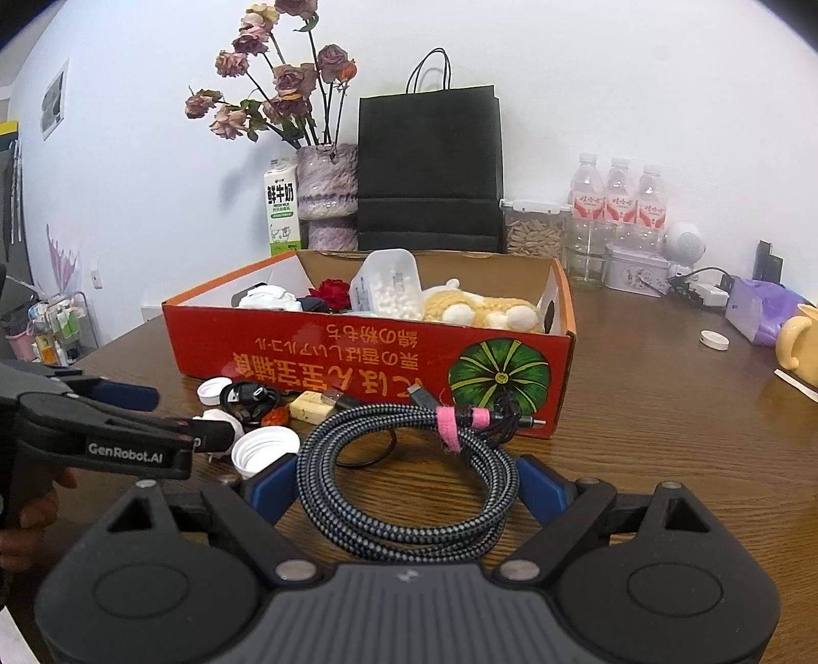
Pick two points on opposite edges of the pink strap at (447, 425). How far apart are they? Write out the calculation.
True size ≈ 2.0 cm
Edge pixels: (444, 406), (451, 450)
Size in the image = √((451 - 444)² + (450 - 406)²) = 45 px
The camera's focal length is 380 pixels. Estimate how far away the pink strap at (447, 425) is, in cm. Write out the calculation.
Distance from the camera = focal length × true size / size in the image = 380 × 2.0 / 45 = 16.9 cm
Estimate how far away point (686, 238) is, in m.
0.523
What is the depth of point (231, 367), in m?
0.288
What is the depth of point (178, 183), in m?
0.890
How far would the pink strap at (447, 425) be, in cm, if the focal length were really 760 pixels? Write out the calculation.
Distance from the camera = focal length × true size / size in the image = 760 × 2.0 / 45 = 33.8 cm
